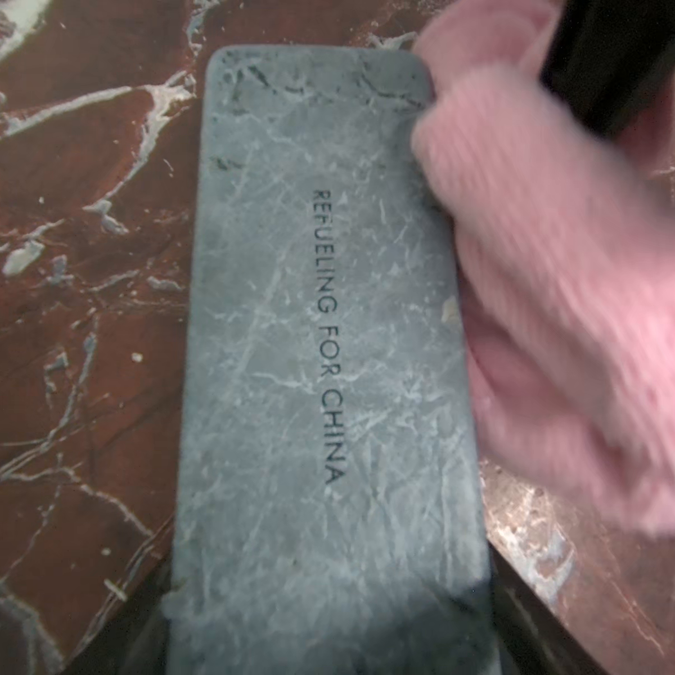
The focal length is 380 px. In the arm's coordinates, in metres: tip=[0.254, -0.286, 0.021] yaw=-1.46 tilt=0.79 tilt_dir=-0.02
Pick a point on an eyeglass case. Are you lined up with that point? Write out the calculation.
Eyeglass case: pixel (329, 351)
Spot straight below the gripper: (332, 549)
Gap right in the picture: about -0.003 m
Gap up in the picture: about 0.042 m
Picture right, in the arm's axes = (cos(yaw), sin(yaw)) = (cos(-1.46), sin(-1.46)) = (0.111, -0.994)
Picture up, in the arm's axes = (-sin(yaw), cos(yaw)) = (0.994, 0.111)
Move = gap right * picture right + gap up * picture up = -0.003 * (0.111, -0.994) + 0.042 * (0.994, 0.111) = (0.041, 0.008) m
Goal = tip + move = (0.254, -0.286) + (0.041, 0.008) = (0.295, -0.278) m
Length of the move = sqrt(0.041^2 + 0.008^2) = 0.042 m
Lined up (within 0.02 m)? 0.042 >= 0.02, so no
